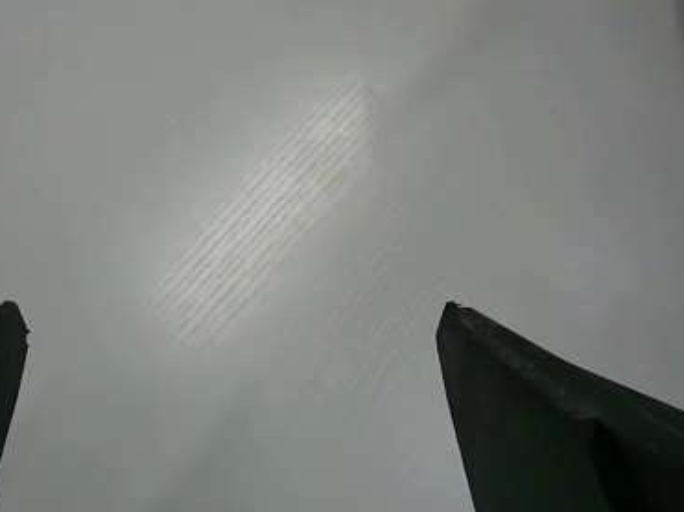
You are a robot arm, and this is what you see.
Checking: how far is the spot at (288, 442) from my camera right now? approx. 0.391 m
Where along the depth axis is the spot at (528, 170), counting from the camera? approx. 0.455 m
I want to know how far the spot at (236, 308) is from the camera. approx. 0.394 m
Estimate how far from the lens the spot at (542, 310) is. approx. 0.443 m
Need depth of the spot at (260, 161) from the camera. approx. 0.411 m
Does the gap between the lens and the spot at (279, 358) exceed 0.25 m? yes
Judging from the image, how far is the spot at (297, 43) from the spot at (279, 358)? approx. 0.186 m
